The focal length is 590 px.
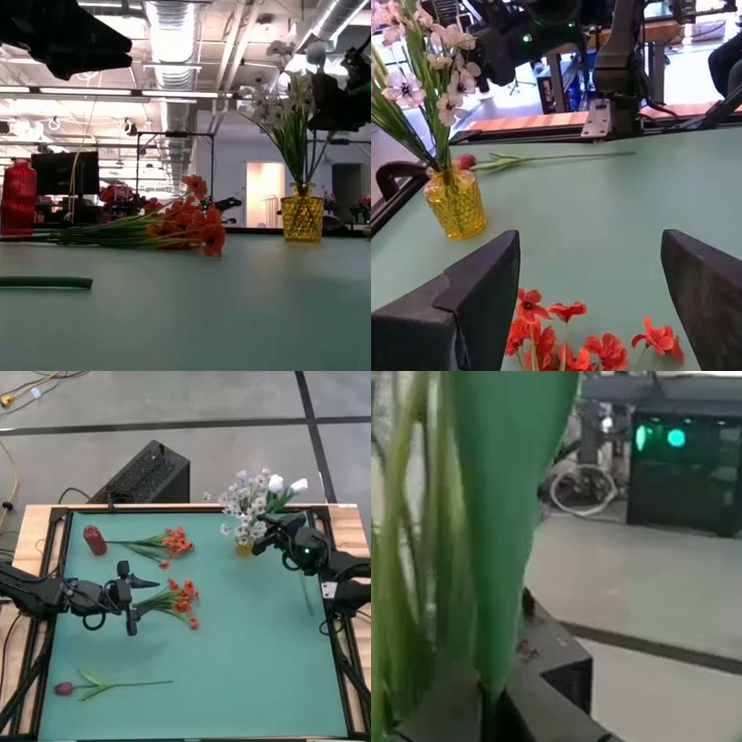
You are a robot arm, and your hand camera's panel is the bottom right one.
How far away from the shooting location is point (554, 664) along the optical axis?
89.0 cm

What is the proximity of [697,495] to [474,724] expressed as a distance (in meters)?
2.718

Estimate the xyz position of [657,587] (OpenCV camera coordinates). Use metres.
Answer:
(0.362, 0.120, 2.349)

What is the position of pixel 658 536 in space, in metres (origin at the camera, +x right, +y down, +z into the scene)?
(0.425, -0.083, 2.731)

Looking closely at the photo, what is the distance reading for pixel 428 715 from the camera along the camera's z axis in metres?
0.076

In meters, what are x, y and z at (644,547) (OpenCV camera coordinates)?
(0.353, -0.035, 2.644)

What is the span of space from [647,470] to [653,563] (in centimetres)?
45.7

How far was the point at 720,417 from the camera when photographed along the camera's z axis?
8.395ft

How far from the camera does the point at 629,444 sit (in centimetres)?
271.7

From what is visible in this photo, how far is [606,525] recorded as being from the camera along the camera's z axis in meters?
2.831

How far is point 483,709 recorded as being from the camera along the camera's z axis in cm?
8.2

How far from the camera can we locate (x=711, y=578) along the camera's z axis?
2.409 meters

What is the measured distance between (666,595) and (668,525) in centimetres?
59.5

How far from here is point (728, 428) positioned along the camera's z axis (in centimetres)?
256.5

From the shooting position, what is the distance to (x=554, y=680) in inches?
35.25
